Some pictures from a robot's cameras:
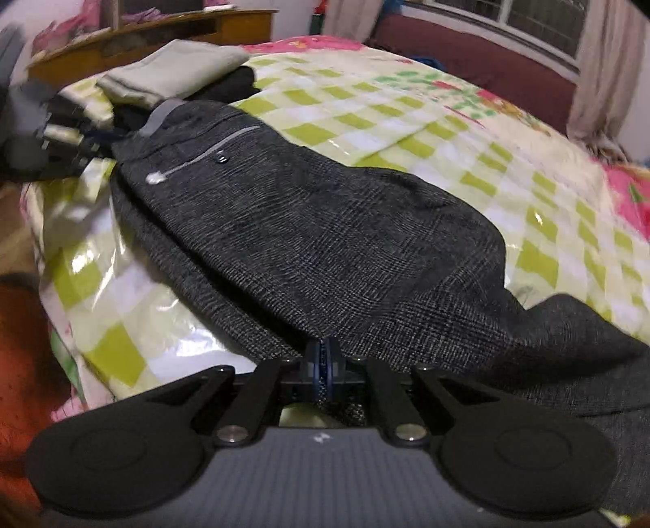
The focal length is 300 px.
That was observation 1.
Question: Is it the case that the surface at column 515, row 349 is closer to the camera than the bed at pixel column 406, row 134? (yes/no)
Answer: yes

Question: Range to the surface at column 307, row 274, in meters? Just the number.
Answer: 0.193

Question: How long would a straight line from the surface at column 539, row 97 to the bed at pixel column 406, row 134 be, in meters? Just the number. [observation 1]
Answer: 1.863

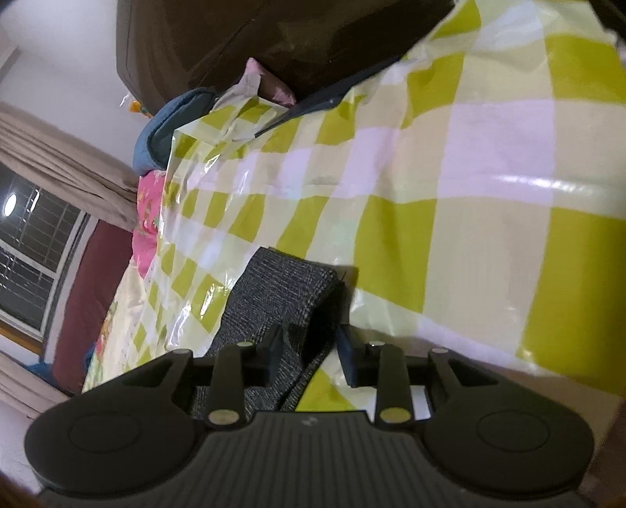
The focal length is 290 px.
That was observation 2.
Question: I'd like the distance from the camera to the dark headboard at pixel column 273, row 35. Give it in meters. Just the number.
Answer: 0.413

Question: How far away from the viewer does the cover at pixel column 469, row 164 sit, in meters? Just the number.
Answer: 0.116

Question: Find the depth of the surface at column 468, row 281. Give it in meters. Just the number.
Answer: 0.103

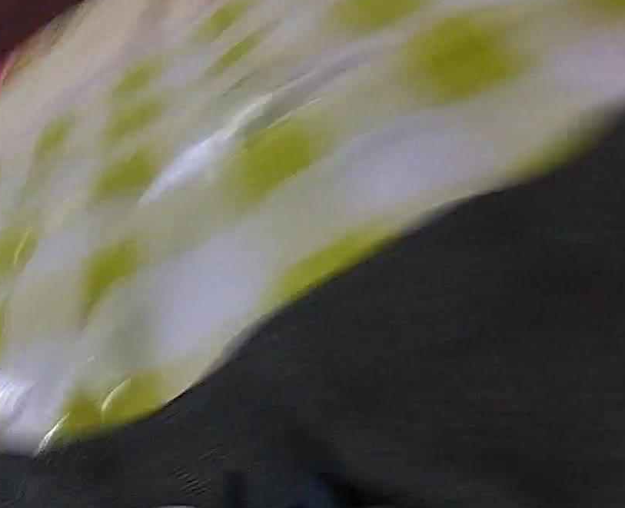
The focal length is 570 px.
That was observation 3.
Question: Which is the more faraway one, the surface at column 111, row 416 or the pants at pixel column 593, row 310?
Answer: surface at column 111, row 416

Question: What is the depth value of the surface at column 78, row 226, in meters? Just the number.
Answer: 0.372

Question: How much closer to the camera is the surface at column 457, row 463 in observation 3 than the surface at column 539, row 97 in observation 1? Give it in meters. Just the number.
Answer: 1.202

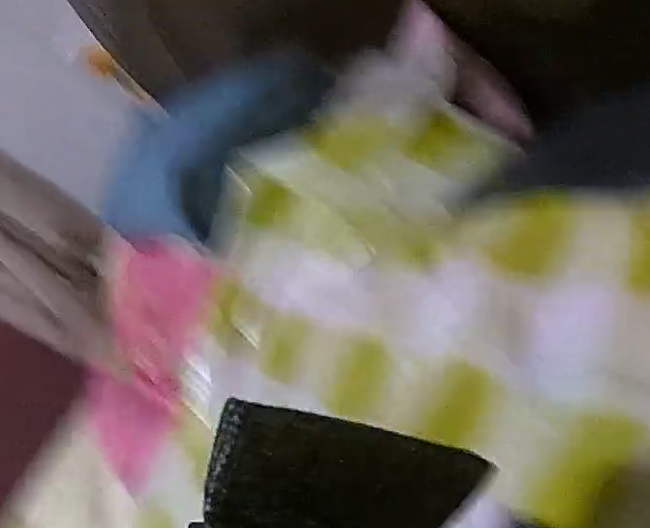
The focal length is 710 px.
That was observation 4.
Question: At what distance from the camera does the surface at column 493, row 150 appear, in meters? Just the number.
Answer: 0.597

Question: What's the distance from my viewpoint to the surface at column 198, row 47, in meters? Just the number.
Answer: 1.067

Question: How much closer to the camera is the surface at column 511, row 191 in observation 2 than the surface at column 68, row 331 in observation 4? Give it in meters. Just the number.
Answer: 2.056

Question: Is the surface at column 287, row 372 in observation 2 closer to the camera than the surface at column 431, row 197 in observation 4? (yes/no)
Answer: yes

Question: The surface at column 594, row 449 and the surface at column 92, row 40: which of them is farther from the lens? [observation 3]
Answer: surface at column 92, row 40

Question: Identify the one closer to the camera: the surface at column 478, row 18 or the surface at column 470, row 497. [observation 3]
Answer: surface at column 470, row 497

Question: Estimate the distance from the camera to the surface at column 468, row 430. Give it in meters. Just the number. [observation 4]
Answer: 0.362

